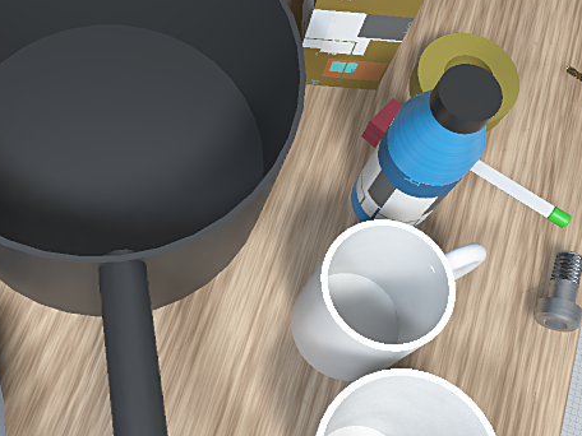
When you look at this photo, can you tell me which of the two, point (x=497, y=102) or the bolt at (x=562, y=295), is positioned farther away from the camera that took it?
the bolt at (x=562, y=295)

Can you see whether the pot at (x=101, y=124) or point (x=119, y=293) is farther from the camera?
the pot at (x=101, y=124)

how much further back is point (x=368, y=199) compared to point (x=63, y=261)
5.0 inches

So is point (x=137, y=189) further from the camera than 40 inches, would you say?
no

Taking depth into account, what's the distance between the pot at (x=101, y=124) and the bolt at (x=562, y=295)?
11.3 inches

